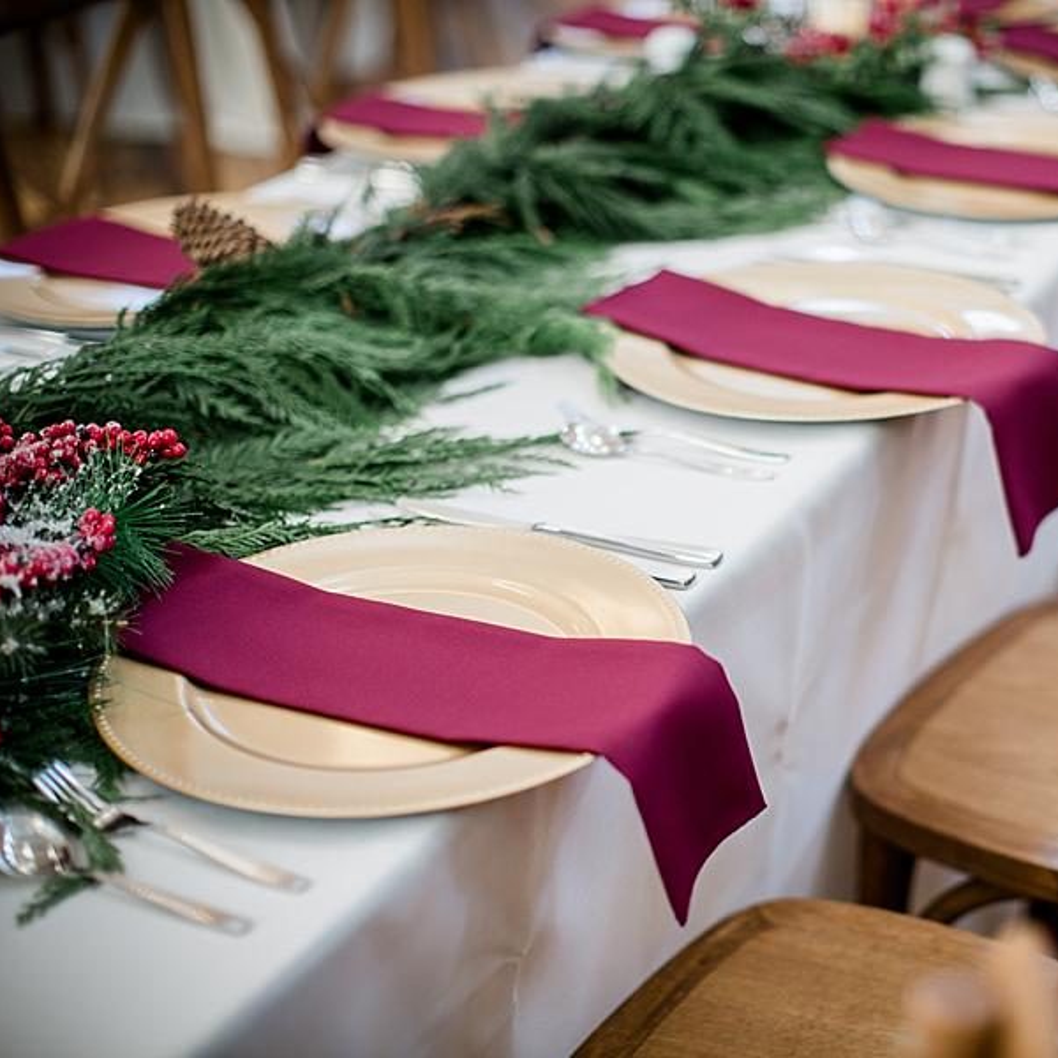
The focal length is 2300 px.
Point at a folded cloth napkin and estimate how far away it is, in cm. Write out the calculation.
Pixel: (471, 690)
Edges: (149, 600), (757, 780)
Span in the image = √((757 - 149)² + (780 - 600)²) = 634 px
Actual span ≈ 35.5 cm
Distance = focal length × actual span / span in the image = 2300 × 35.5 / 634 = 128.8 cm
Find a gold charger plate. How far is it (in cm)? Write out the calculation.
Pixel: (360, 753)
Edges: (138, 769), (646, 579)
Span in the image = √((646 - 138)² + (769 - 579)²) = 542 px
Actual span ≈ 29.7 cm
Distance = focal length × actual span / span in the image = 2300 × 29.7 / 542 = 126.0 cm
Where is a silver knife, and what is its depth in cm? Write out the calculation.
Pixel: (577, 536)
Edges: (397, 505), (722, 558)
Span in the image = √((722 - 397)² + (558 - 505)²) = 329 px
Actual span ≈ 20.4 cm
Distance = focal length × actual span / span in the image = 2300 × 20.4 / 329 = 142.6 cm
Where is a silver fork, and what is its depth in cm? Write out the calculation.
Pixel: (122, 820)
Edges: (34, 774), (302, 891)
Span in the image = √((302 - 34)² + (891 - 774)²) = 292 px
Actual span ≈ 15.2 cm
Distance = focal length × actual span / span in the image = 2300 × 15.2 / 292 = 119.7 cm
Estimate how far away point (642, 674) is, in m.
1.281
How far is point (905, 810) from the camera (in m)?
1.661
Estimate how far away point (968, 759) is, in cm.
172.6
